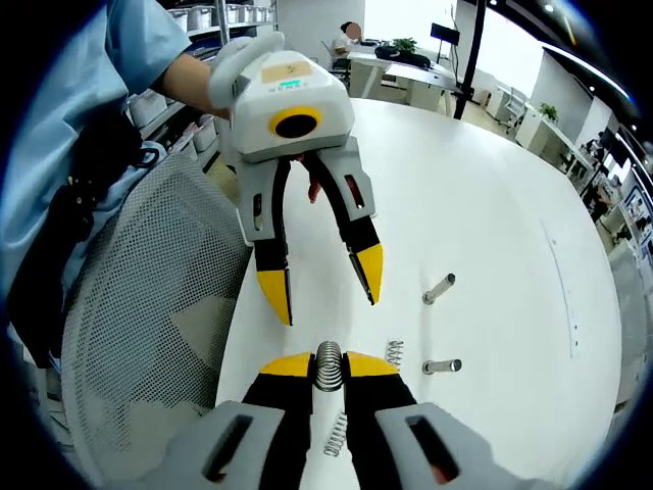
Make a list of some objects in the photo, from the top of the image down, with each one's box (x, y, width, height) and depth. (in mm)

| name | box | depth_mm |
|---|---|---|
| silver metal bolt | [422, 274, 34, 31] | 223 |
| silver metal bolt | [422, 359, 40, 16] | 144 |

